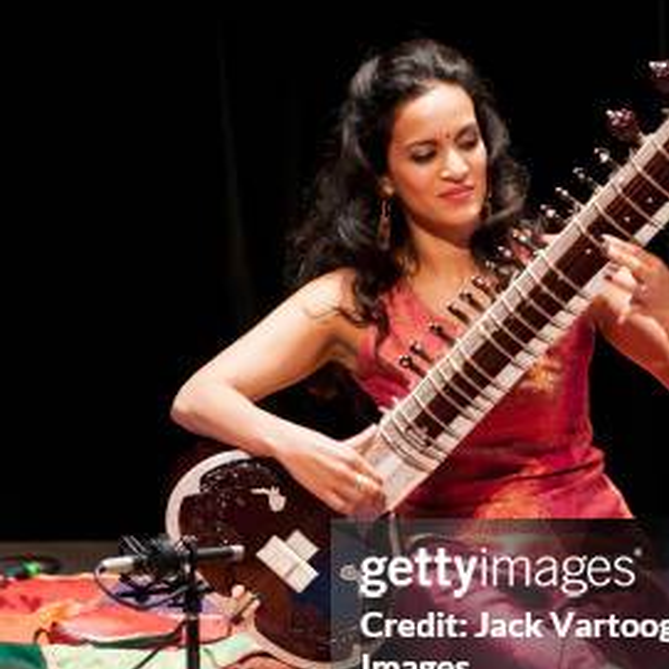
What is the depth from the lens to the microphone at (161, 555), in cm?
546.9
